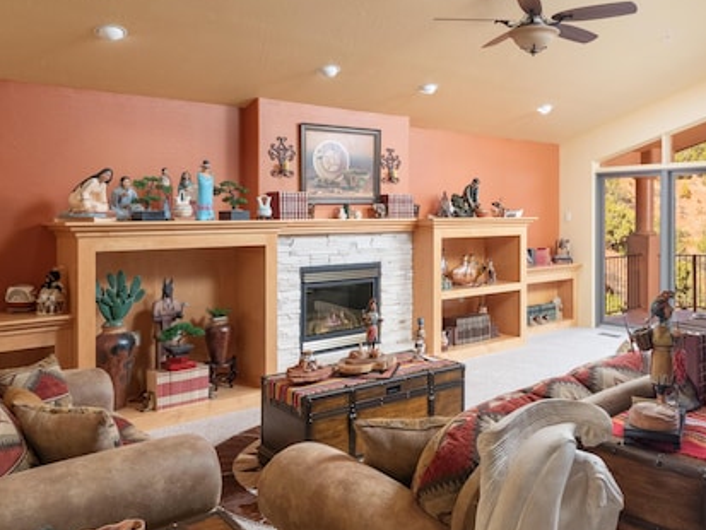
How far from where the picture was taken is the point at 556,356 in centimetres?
667

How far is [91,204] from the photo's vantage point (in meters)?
4.72

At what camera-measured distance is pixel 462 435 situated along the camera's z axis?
1776 mm

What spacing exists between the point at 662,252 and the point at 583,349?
1630 millimetres

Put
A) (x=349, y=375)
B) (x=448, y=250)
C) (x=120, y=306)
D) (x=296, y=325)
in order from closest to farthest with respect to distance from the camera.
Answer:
(x=349, y=375) → (x=120, y=306) → (x=296, y=325) → (x=448, y=250)

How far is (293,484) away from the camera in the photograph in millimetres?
2085

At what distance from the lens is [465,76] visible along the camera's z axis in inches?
235

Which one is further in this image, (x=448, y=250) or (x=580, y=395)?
(x=448, y=250)

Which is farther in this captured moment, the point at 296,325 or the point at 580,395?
the point at 296,325

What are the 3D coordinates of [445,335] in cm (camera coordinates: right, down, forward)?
(99, 76, 691)

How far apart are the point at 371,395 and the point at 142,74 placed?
9.65 feet

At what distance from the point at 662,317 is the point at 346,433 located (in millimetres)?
2250

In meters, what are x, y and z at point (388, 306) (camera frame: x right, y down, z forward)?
(0.37, 0.43, 6.56)

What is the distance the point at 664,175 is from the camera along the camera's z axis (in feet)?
24.1

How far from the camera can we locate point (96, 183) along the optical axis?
4759mm

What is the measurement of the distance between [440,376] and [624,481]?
98.5 inches

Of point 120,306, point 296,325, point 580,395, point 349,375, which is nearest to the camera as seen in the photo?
point 580,395

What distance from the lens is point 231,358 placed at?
5687mm

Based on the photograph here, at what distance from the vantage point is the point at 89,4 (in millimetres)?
3958

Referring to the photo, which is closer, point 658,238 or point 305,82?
point 305,82

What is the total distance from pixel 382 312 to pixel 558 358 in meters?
1.89

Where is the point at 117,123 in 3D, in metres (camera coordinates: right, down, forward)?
(-1.81, -1.08, 5.21)

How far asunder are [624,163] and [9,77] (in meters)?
6.57
